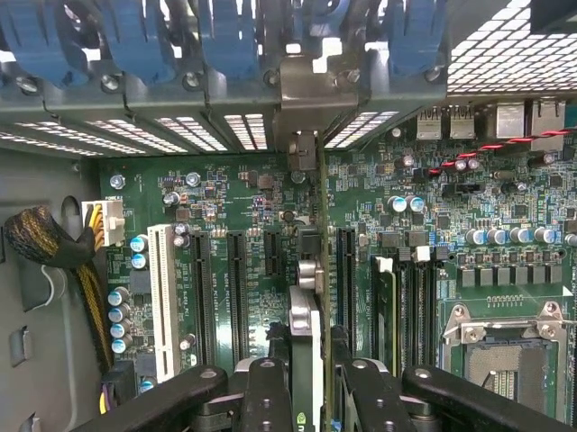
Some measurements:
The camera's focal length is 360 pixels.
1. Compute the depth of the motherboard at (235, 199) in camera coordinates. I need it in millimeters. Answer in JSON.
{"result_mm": 200}
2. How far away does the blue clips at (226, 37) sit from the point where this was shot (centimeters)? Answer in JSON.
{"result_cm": 7.6}
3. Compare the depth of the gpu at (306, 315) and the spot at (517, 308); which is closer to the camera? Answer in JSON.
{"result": "gpu at (306, 315)"}
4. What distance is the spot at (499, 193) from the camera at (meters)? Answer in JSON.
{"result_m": 0.204}
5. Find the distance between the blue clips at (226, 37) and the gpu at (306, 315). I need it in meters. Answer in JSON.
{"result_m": 0.100}
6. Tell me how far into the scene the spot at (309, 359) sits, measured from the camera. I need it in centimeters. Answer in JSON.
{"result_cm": 13.2}
